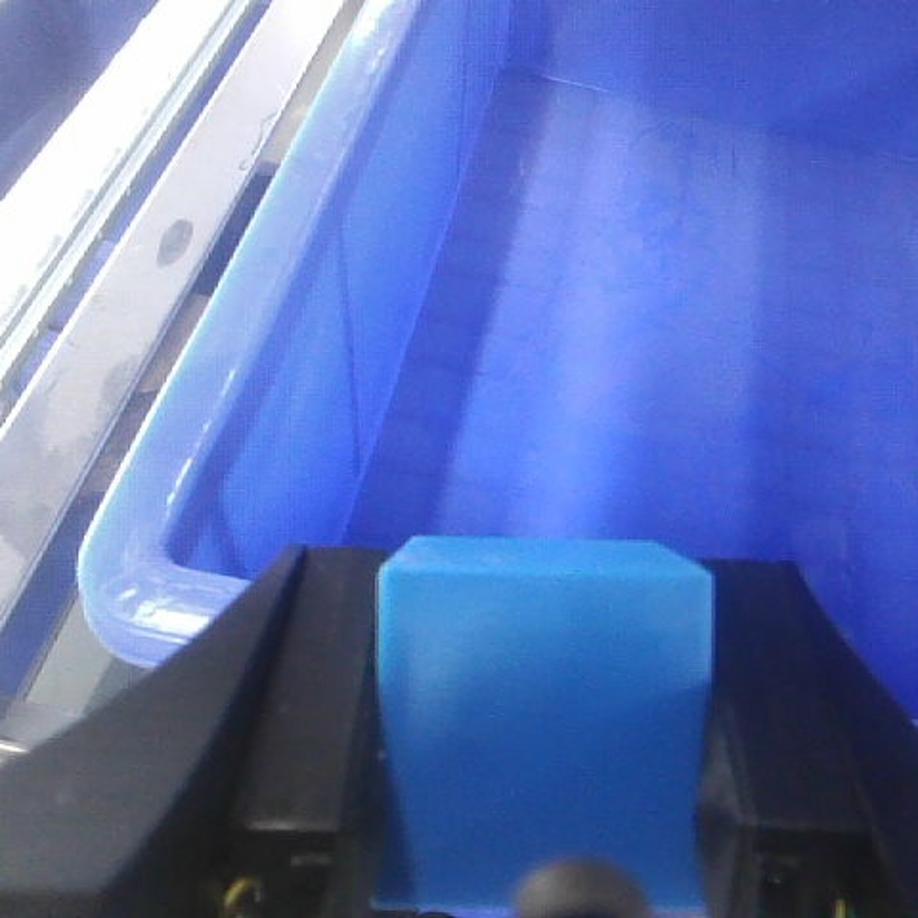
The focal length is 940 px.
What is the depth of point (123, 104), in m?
0.525
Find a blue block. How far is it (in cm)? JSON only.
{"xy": [546, 664], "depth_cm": 9.1}
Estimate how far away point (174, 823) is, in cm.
6.4
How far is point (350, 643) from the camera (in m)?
0.095
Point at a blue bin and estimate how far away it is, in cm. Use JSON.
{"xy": [733, 278], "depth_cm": 50.7}
